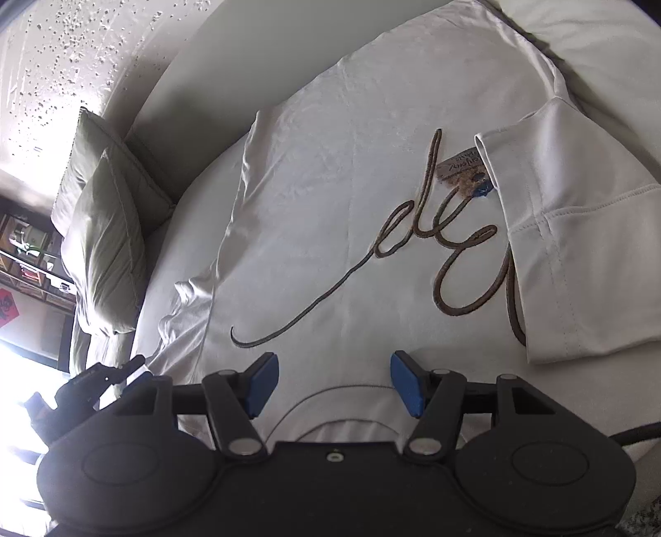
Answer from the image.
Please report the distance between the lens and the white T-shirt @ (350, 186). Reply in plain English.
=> Roughly 9.8in.
